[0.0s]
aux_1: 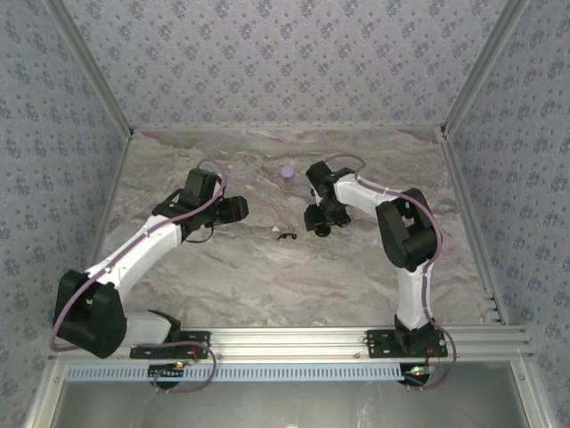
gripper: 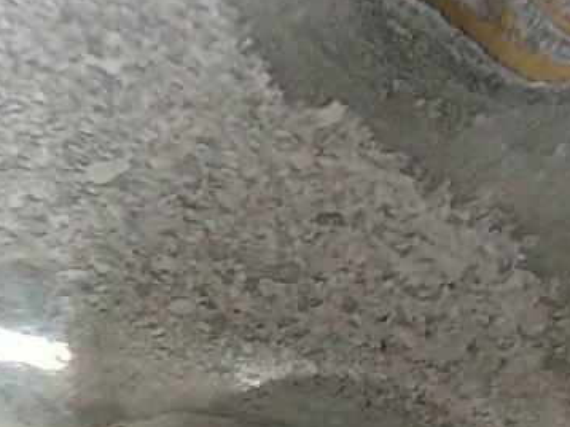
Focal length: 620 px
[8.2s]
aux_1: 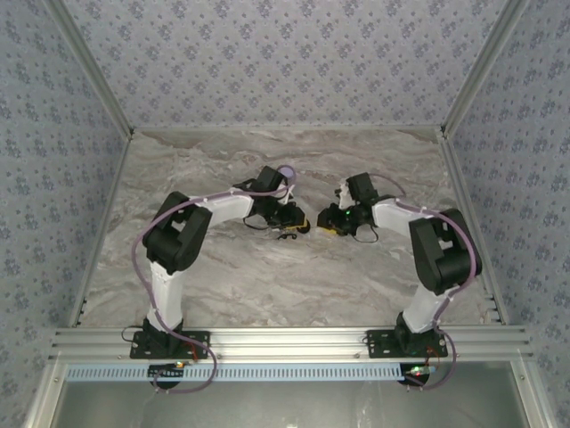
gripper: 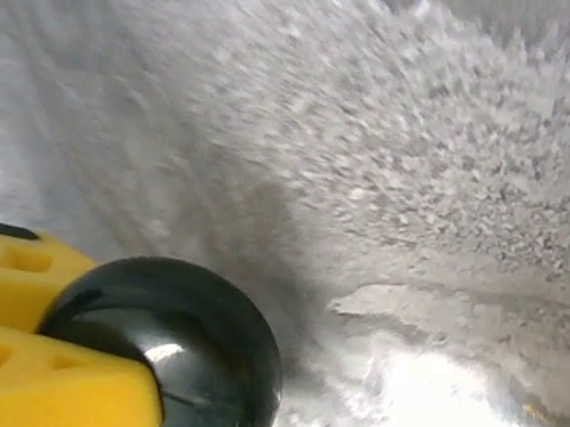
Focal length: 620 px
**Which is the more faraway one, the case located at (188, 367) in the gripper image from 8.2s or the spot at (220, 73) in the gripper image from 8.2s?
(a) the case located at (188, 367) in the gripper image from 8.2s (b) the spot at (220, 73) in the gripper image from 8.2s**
b

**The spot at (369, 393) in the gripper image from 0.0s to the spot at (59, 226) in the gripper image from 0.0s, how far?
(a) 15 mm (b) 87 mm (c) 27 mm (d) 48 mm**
d

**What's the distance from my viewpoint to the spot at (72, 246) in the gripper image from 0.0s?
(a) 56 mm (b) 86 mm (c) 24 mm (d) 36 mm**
b

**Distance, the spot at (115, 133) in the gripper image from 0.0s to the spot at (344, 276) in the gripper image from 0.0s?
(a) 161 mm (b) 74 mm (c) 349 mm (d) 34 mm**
d

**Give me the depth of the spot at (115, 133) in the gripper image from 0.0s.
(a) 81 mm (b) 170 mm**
a

